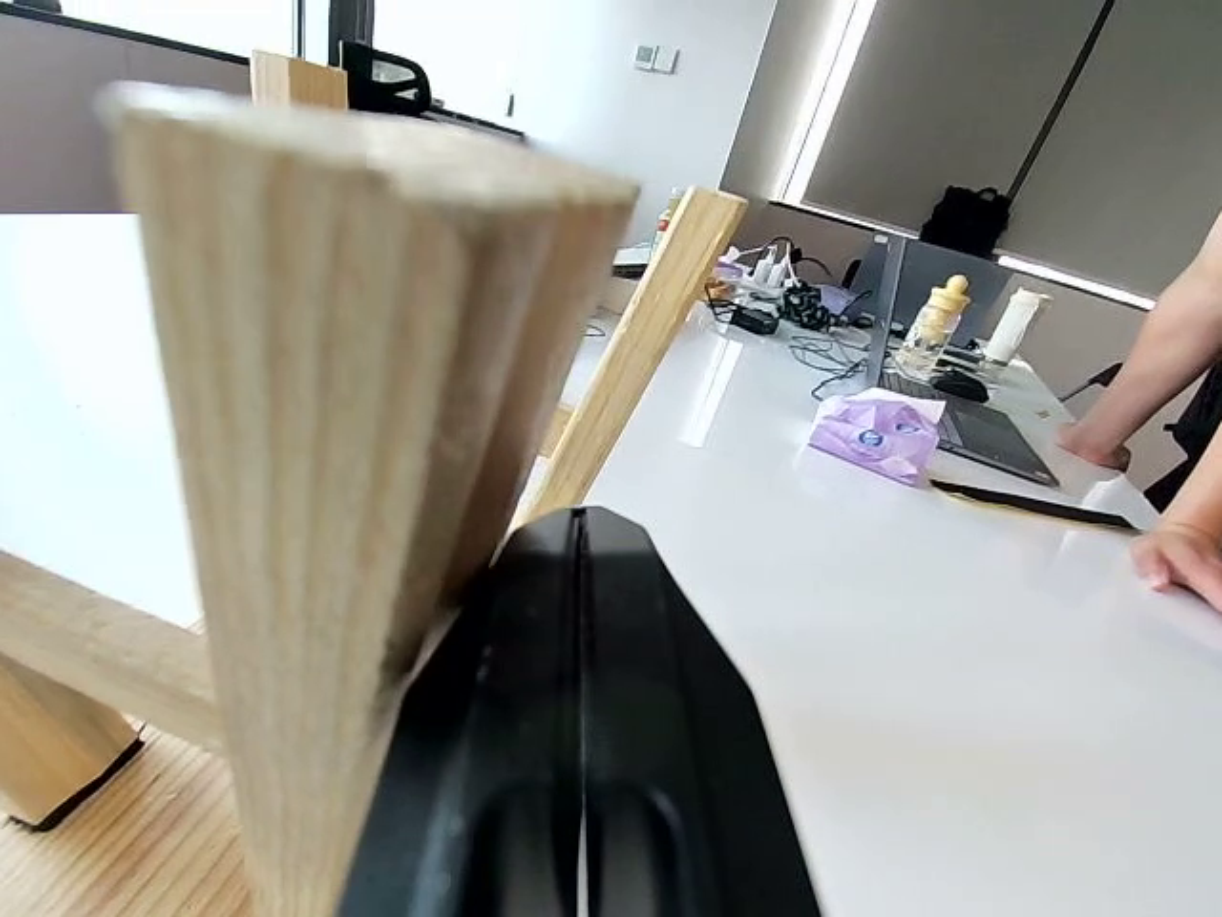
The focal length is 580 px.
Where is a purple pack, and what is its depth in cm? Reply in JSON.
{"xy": [875, 428], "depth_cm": 64.8}
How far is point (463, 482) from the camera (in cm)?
6.1
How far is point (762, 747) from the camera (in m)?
0.060
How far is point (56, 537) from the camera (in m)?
0.301
